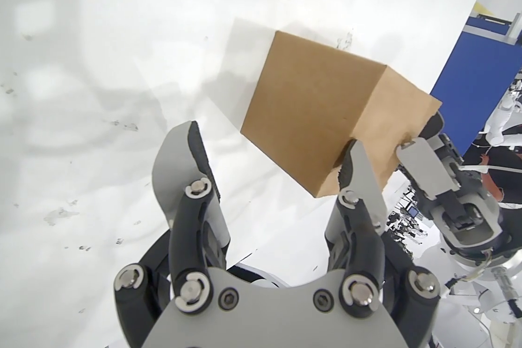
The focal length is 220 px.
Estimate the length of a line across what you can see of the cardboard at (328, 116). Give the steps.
Physical size ≈ 12.9 cm
Opposite edges: (261, 70), (397, 163)
Apparent size = sqrt((397 - 261)^2 + (163 - 70)^2) = 165 px
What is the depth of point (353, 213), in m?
0.08
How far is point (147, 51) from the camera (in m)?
0.11
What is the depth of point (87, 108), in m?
0.10
